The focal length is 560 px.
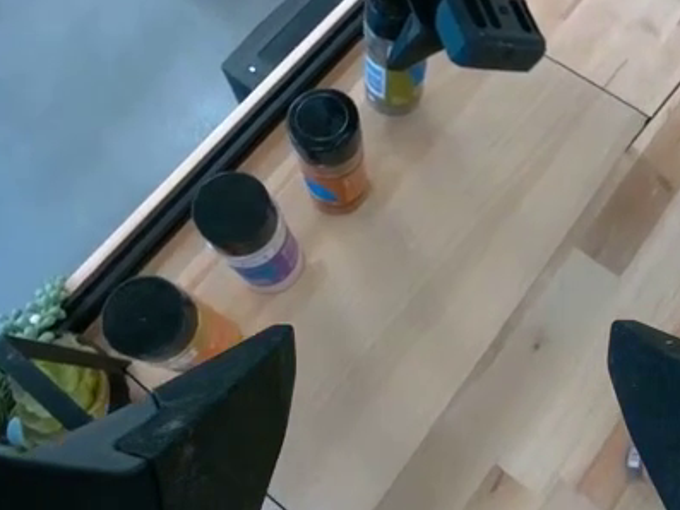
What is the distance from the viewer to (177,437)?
0.066 meters

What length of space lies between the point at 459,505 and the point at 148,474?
38.8 cm

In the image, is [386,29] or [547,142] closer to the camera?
[386,29]

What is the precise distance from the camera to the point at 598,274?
436mm

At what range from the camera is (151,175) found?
1.391m

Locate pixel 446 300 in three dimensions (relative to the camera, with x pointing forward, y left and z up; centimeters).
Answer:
(39.9, -7.8, -3.3)

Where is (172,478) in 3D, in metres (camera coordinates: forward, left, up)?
(0.064, 0.018, -0.025)

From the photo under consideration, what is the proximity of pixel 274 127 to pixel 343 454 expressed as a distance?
0.941ft

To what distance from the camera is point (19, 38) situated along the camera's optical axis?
1.557m

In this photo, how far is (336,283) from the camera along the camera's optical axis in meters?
0.411

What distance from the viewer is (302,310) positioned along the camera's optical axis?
40.7 cm

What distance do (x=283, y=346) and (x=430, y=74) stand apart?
0.403 m

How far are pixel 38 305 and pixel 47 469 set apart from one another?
0.438 metres

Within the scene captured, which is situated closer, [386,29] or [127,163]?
[386,29]

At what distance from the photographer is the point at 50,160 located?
4.703 ft

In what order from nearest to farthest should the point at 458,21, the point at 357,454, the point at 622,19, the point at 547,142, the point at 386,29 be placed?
the point at 458,21, the point at 386,29, the point at 357,454, the point at 547,142, the point at 622,19

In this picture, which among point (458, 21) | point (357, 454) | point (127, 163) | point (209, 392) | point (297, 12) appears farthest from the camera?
point (127, 163)

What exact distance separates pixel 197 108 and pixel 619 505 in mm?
1309

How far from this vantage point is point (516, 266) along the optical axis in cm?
40.1

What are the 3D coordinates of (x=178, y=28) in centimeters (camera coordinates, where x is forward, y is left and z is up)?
(151.4, 42.3, 60.4)

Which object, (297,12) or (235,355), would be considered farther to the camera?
(297,12)

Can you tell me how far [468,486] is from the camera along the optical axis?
40.0cm

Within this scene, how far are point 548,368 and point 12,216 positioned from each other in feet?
4.490
